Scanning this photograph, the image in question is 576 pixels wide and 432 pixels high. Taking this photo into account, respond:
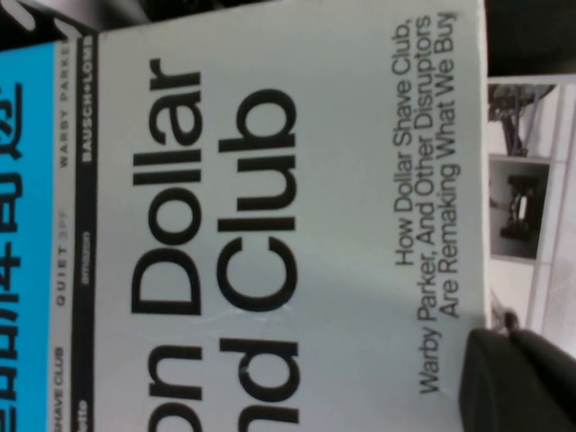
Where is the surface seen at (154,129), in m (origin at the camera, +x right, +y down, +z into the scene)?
(-0.036, -0.027, 0.150)

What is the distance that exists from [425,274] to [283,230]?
3.6 centimetres

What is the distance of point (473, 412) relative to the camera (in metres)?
0.11

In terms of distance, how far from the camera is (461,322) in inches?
4.79

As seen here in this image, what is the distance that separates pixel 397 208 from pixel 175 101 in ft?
0.22

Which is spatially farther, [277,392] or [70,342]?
[70,342]

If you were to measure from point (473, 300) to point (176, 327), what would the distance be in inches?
2.97

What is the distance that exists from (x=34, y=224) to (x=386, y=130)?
0.350 feet

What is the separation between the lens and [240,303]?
0.458 ft

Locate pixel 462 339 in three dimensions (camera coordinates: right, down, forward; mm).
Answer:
(39, 25, 121)

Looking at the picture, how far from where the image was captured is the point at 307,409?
5.25 inches

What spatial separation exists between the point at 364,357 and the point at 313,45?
7.7cm

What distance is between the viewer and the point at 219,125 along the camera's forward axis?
5.65 inches

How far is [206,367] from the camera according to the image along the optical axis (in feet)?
0.47

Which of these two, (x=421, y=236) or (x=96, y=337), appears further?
(x=96, y=337)

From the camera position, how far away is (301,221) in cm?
13.5

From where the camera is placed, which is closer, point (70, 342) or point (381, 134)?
point (381, 134)

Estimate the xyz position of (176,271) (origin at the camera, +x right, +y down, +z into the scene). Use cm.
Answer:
(-2.9, 1.2, 14.6)

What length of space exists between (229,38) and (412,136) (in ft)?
0.18

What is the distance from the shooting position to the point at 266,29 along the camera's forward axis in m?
0.14

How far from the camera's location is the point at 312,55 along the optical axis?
0.445ft
